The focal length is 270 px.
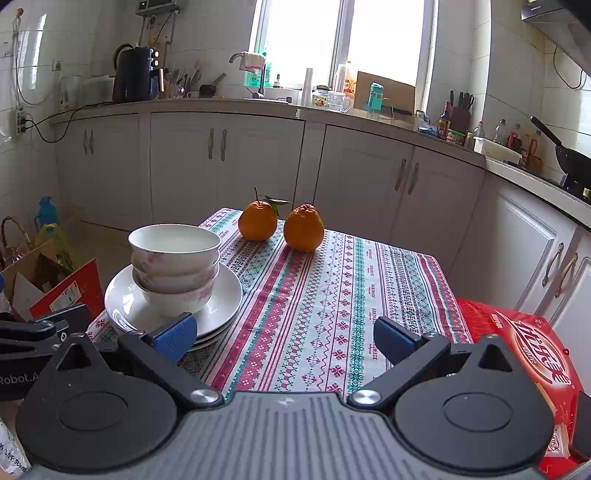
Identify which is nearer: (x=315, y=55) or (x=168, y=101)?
(x=168, y=101)

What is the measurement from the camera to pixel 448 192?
1055 millimetres

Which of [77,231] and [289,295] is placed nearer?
[289,295]

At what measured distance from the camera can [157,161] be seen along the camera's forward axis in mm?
1202

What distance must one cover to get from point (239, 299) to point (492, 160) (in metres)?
1.131

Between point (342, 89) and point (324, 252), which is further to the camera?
point (342, 89)

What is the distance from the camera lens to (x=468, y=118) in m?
1.169

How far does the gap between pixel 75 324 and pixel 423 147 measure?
118.9 cm

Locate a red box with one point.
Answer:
[524, 343]

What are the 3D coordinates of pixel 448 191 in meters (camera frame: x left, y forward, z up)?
(-0.721, 1.054, 0.280)

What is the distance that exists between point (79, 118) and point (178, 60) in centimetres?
71.4

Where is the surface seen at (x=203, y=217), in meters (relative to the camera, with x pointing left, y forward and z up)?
(0.413, 1.317, 0.182)

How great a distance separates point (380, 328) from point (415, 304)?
0.377 metres

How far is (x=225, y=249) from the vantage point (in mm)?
521

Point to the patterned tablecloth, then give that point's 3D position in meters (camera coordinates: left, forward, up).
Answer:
(332, 295), at (-0.076, 0.445, -0.068)

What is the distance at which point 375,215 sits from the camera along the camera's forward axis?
117.7 centimetres

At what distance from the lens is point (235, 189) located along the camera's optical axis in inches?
48.16

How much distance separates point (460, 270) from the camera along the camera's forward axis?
3.701ft

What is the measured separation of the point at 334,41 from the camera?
1.298m
